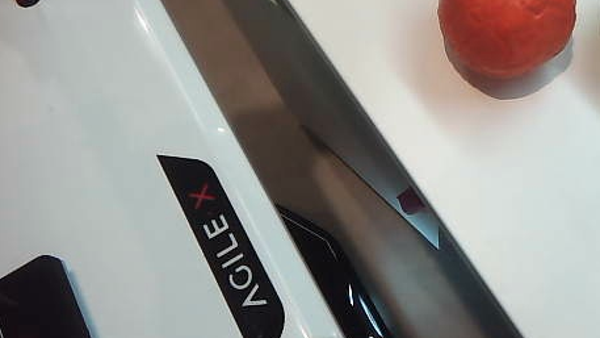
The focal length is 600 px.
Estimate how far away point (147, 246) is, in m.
0.35
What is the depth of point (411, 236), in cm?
112.7
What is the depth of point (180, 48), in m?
0.41
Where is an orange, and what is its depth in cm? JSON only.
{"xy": [508, 8], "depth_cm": 29.6}
